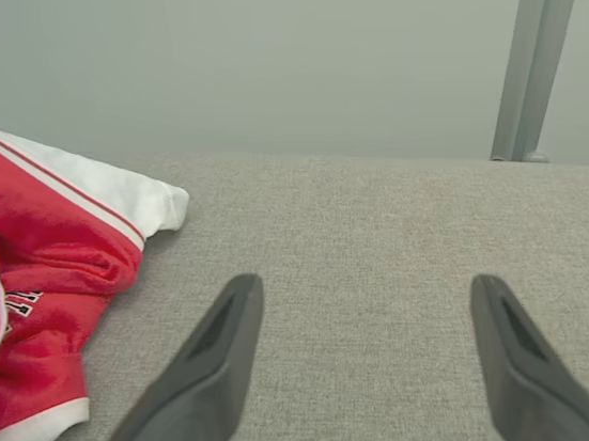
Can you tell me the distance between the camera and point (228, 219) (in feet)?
1.112

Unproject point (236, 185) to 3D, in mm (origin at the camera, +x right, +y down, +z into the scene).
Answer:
(-41, -25, 387)

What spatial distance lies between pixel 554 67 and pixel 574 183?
1.160 feet

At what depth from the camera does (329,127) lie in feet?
2.402

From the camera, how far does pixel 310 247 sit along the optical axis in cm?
30.7

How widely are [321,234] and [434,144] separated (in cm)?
46.1

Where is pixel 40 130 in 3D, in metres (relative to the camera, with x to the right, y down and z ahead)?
(-0.355, -0.125, 0.779)

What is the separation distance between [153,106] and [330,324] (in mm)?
572

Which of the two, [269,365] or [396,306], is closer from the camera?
[269,365]

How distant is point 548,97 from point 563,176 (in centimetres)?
34.6

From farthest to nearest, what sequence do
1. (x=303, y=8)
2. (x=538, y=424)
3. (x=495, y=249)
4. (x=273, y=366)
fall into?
(x=303, y=8) > (x=495, y=249) > (x=273, y=366) > (x=538, y=424)

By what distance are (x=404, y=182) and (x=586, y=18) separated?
17.33 inches

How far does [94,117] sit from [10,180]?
0.543m

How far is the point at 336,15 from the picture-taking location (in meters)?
0.658

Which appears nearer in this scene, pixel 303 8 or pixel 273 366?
pixel 273 366

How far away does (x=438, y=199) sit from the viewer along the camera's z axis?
1.177 feet

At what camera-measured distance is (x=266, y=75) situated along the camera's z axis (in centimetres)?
70.5

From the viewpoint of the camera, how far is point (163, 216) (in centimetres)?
30.8

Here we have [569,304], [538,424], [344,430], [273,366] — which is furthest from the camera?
[569,304]

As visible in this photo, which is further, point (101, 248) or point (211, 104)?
point (211, 104)

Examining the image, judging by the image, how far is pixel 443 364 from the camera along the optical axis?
22.5 cm

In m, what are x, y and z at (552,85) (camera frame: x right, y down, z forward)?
(0.347, -0.183, 0.684)

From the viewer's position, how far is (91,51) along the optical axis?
0.715 meters
